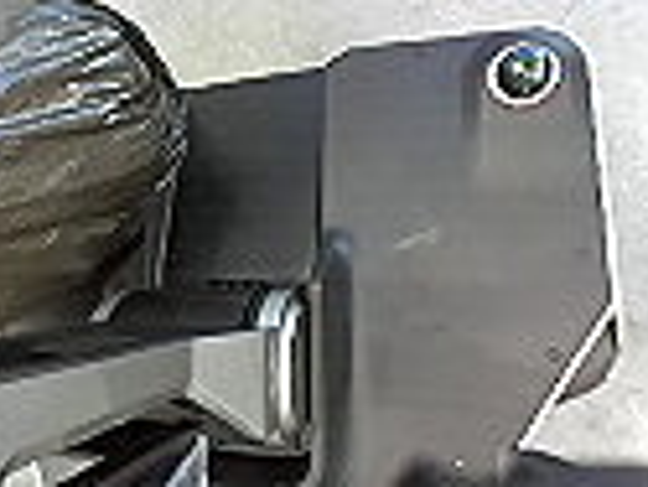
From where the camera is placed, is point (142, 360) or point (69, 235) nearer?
point (142, 360)

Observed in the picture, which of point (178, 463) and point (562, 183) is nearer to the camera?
point (178, 463)

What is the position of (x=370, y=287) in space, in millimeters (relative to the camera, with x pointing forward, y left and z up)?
(404, -39, -38)

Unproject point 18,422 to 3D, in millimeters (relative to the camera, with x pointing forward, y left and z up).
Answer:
(154, 105, -62)

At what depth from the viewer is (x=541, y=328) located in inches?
14.63

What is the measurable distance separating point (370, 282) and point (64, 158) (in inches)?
9.88

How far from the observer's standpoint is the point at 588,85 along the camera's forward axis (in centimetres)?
39.1

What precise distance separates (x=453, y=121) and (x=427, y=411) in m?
0.243

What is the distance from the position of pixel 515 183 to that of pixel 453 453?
220mm

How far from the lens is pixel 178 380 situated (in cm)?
24.1

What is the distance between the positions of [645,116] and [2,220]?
71.6 cm

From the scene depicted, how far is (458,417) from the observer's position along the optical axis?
0.372 m

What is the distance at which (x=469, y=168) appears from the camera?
40.6 centimetres

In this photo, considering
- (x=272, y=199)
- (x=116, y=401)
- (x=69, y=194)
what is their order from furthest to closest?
1. (x=272, y=199)
2. (x=69, y=194)
3. (x=116, y=401)

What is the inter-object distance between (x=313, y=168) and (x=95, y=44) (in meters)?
0.233

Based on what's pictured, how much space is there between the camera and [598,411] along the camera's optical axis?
2.019 ft

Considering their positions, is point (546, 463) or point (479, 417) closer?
point (546, 463)

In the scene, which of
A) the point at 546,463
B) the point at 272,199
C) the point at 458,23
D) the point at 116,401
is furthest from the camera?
the point at 458,23

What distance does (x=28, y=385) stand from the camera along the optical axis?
15.7 cm

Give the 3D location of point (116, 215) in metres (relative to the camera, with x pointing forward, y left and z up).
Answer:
(0.328, 0.150, 0.021)

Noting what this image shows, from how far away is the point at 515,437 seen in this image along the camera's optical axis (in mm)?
363

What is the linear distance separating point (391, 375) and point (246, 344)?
140 millimetres

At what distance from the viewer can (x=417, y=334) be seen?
15.32 inches
